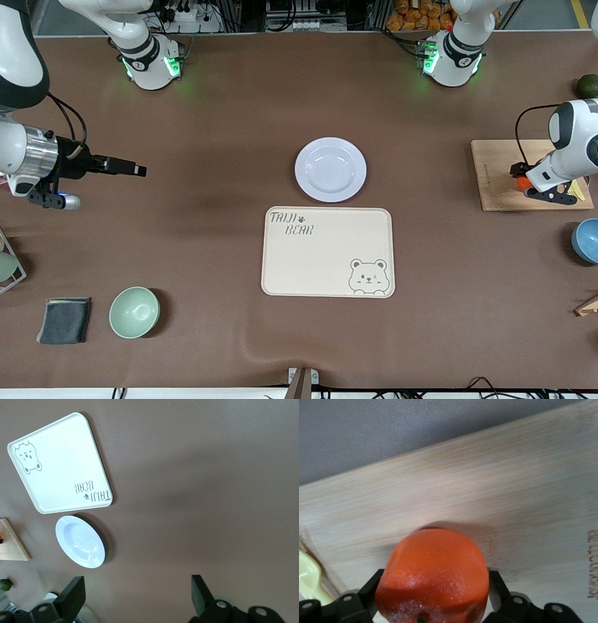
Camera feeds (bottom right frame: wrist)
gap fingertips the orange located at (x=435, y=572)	2.5 inches
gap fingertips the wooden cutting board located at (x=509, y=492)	3.9 inches
